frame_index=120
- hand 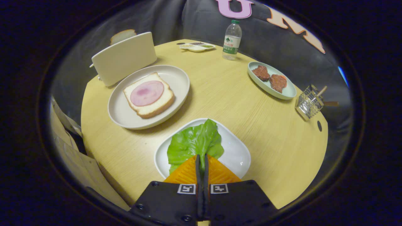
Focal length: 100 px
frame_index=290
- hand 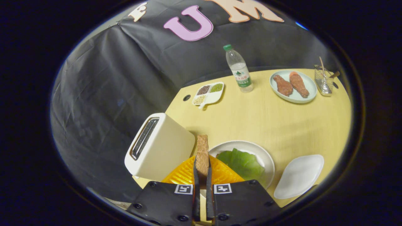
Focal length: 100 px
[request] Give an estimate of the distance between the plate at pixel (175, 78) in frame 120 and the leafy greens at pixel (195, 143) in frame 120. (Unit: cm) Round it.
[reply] roughly 19 centimetres
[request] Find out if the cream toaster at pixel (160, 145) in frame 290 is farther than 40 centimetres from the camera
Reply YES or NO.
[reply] NO
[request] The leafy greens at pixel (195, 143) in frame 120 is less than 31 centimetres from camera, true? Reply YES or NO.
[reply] YES
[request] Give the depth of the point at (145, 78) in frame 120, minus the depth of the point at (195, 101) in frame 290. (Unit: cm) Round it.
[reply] -29 centimetres
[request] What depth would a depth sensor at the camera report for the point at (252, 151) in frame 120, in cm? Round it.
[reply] roughly 18 centimetres
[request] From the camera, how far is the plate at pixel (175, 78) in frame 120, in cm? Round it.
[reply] roughly 24 centimetres
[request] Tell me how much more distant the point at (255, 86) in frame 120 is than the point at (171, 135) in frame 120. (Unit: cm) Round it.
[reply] roughly 11 centimetres
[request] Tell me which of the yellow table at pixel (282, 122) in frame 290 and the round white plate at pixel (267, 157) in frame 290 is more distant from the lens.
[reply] the yellow table
